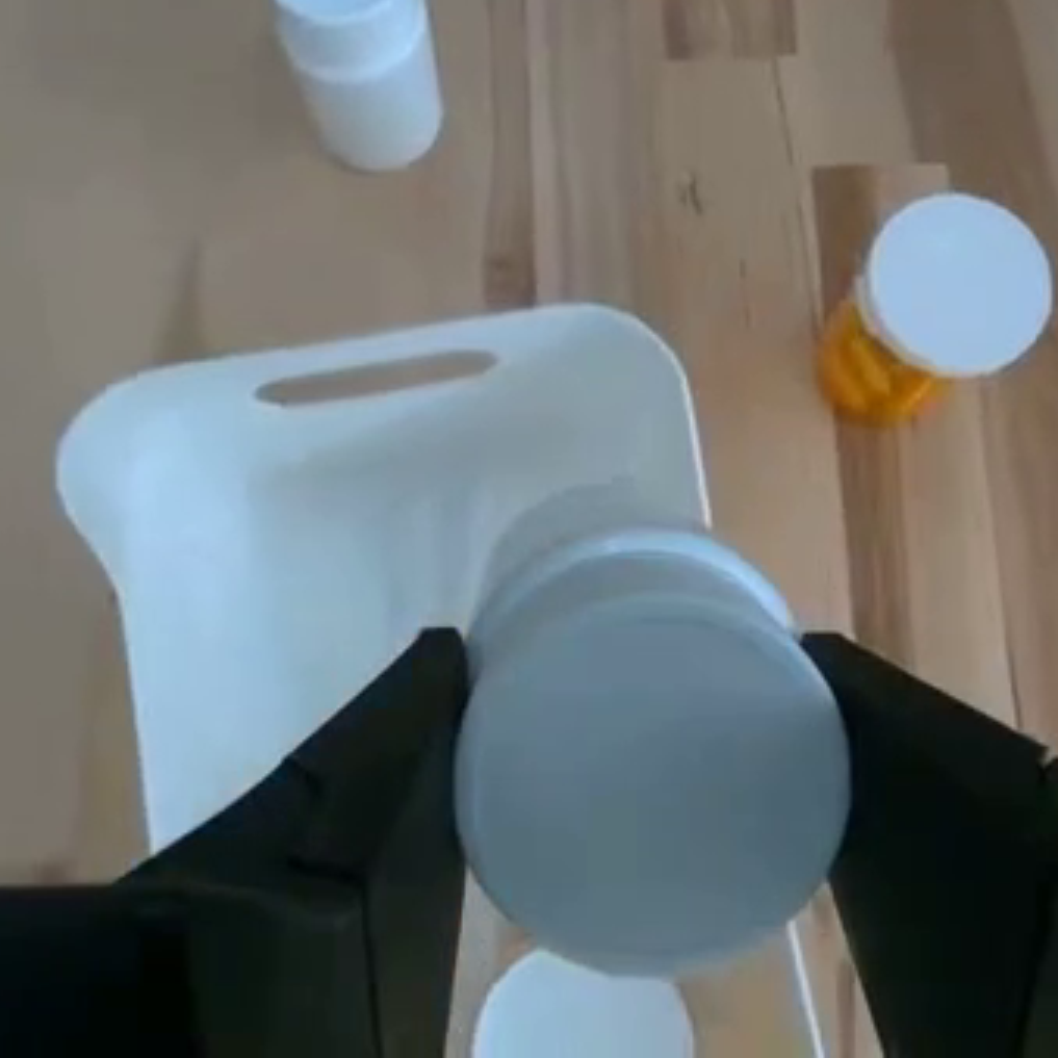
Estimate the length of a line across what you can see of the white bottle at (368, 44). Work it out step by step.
Real size ~ 3.9 cm
Opposite edges: (287, 61), (428, 33)
Size in pixels = sqrt((428 - 287)**2 + (61 - 33)**2) = 144 px
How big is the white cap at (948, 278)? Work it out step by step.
Real size ~ 4.5 cm
Opposite edges: (890, 220), (1022, 353)
Size in pixels = sqrt((1022 - 890)**2 + (353 - 220)**2) = 187 px
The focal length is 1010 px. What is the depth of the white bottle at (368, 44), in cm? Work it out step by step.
Distance from the camera = focal length * real size / size in pixels = 1010 * 3.9 / 144 = 27.4 cm
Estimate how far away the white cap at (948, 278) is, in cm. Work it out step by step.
Distance from the camera = focal length * real size / size in pixels = 1010 * 4.5 / 187 = 24.3 cm
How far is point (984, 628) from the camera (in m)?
0.291
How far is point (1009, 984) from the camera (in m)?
0.064
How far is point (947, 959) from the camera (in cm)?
7.2
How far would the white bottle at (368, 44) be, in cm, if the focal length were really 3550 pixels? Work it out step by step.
Distance from the camera = focal length * real size / size in pixels = 3550 * 3.9 / 144 = 96.1 cm
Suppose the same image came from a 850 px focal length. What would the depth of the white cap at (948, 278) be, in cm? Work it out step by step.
Distance from the camera = focal length * real size / size in pixels = 850 * 4.5 / 187 = 20.5 cm
